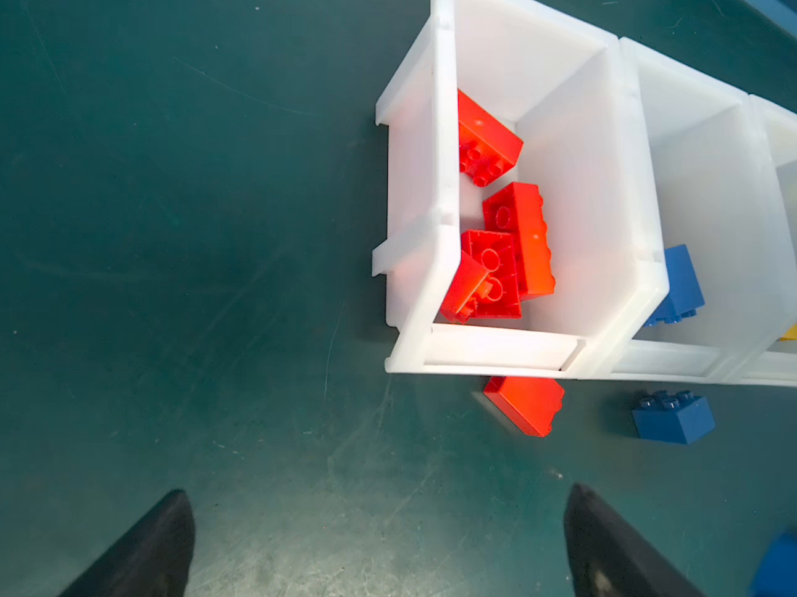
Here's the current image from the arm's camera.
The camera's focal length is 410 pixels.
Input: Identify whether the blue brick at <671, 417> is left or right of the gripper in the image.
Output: right
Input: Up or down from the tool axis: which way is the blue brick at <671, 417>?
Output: down
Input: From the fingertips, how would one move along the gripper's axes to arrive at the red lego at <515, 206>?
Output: right: 8.3 cm, up: 0.4 cm, forward: 16.4 cm
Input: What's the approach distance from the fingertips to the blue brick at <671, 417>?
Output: about 12.5 cm
